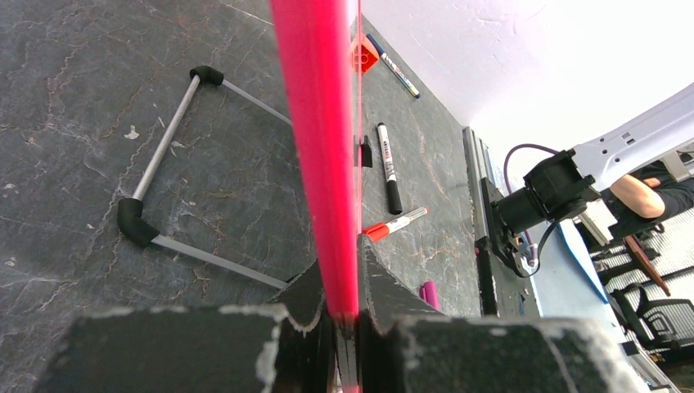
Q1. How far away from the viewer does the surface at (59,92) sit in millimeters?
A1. 185 millimeters

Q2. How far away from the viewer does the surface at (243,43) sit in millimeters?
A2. 334 millimeters

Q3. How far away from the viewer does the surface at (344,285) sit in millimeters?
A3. 70 millimeters

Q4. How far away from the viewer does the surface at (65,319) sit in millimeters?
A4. 140 millimeters

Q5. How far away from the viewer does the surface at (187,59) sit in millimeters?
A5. 268 millimeters

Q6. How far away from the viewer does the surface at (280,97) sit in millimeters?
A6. 331 millimeters

